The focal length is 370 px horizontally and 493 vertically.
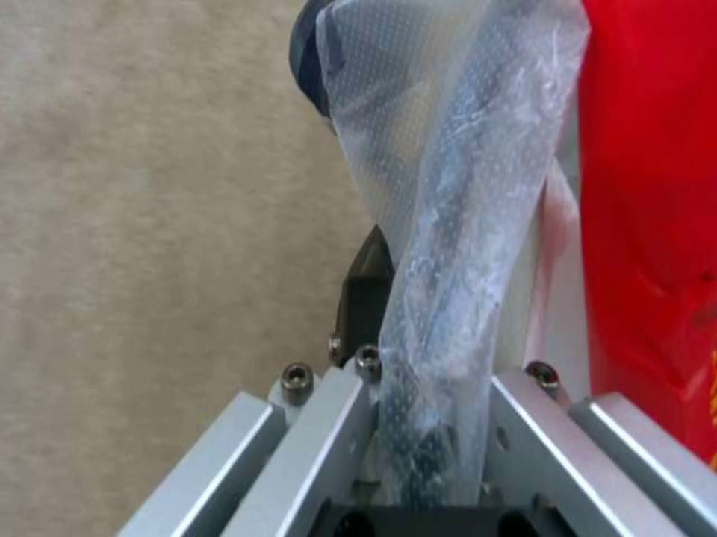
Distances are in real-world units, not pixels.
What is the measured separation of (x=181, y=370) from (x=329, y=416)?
0.308 meters

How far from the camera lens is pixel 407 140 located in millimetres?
117

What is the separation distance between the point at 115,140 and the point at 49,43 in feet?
0.466

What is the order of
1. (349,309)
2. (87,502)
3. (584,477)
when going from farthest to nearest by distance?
(87,502), (349,309), (584,477)

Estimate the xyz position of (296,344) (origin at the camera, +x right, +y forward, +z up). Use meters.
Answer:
(-0.060, 0.356, -0.053)

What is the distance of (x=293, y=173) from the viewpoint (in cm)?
42.1

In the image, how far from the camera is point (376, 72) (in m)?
0.114

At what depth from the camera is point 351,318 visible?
120 millimetres

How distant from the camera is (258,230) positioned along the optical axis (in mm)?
394

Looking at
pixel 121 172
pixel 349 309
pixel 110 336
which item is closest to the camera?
pixel 349 309

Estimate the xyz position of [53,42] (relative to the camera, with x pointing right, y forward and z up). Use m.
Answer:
(-0.370, 0.438, 0.209)

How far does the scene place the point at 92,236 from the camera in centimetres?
37.2

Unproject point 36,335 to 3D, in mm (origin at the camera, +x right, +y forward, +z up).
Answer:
(-302, 338, -45)

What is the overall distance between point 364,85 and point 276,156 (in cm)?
32.9

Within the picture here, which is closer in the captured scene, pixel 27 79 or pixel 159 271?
pixel 159 271

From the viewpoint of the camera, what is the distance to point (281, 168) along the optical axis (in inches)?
16.60

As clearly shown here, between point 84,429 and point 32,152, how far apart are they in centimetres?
24.4

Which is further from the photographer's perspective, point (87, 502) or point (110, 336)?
point (110, 336)

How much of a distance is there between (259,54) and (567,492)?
49.8 centimetres

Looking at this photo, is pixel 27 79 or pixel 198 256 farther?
pixel 27 79

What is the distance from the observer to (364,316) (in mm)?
120

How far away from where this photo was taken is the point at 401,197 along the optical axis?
12.2cm

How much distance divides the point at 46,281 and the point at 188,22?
0.954 ft
